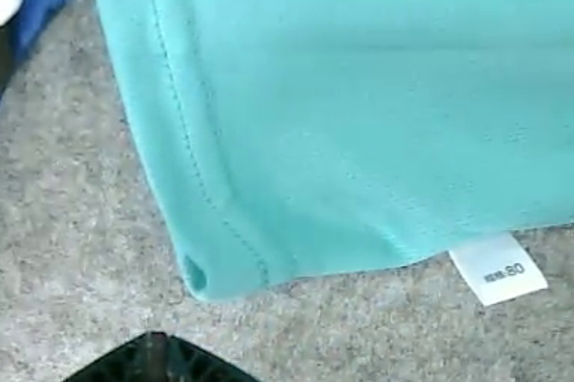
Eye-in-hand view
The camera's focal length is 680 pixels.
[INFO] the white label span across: 17 mm
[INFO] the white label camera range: 172 mm
